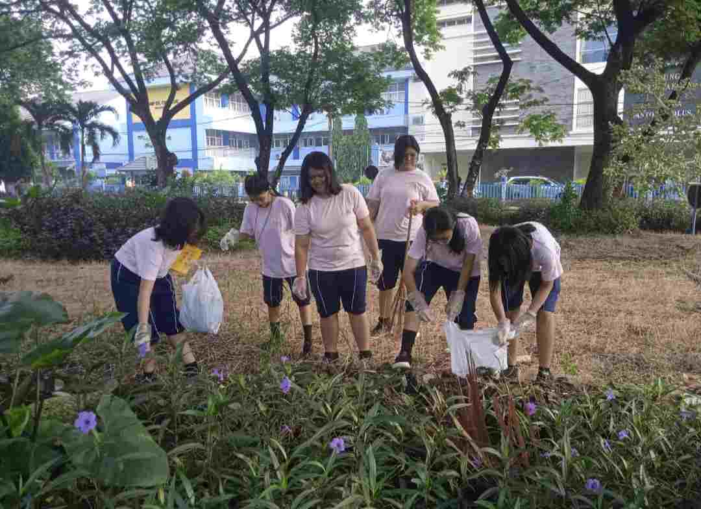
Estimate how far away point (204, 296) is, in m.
3.158
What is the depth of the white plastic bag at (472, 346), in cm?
274.1
